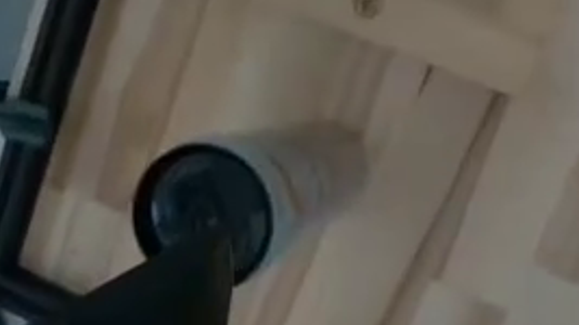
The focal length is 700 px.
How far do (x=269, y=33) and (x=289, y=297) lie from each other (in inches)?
5.92

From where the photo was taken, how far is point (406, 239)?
1.251 feet

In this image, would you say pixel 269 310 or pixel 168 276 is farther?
pixel 269 310

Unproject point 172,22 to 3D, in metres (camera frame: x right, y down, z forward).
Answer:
(-0.066, -0.081, 0.414)

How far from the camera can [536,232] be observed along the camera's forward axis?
0.359 meters

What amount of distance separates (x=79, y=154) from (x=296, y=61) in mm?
147

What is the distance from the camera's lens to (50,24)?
420 millimetres

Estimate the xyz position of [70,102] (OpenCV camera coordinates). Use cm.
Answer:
(-12.9, -3.6, 44.0)

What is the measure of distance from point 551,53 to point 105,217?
27.7 cm

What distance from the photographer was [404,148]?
378mm

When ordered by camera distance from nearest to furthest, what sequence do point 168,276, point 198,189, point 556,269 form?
point 168,276
point 198,189
point 556,269

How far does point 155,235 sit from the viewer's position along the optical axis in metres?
0.250

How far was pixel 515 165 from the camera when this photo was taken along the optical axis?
0.360m

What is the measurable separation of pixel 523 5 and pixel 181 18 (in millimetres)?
256

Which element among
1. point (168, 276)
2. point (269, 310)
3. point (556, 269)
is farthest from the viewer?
point (269, 310)

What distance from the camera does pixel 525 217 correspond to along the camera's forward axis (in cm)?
36.0

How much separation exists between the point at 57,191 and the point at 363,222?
191 millimetres

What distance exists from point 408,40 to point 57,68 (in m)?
0.281

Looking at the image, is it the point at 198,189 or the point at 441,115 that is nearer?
the point at 198,189

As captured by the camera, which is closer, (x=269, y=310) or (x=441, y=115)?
(x=441, y=115)

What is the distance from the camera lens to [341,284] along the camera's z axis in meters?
0.396

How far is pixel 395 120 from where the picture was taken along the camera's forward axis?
1.242 feet

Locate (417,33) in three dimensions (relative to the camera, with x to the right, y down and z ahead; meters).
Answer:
(0.038, -0.038, 0.203)
